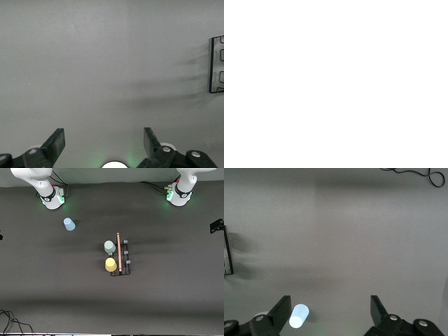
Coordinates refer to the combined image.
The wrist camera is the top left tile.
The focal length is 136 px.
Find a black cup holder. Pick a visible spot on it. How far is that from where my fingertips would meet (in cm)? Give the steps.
Where the fingertips would meet: pixel (104, 136), depth ≈ 16.4 cm
Black cup holder: pixel (216, 65), depth ≈ 53.7 cm
Ahead = object depth - fingertip depth = 53.7 - 16.4 = 37.3 cm
Right of the fingertips ≈ 42.5 cm
Down from the fingertips ≈ -14.5 cm
Distance = √(ahead² + right² + down²) = √(37.3² + 42.5² + (-14.5)²) = 58.4 cm
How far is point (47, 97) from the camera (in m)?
0.59
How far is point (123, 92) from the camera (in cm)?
57.5
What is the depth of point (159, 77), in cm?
55.6
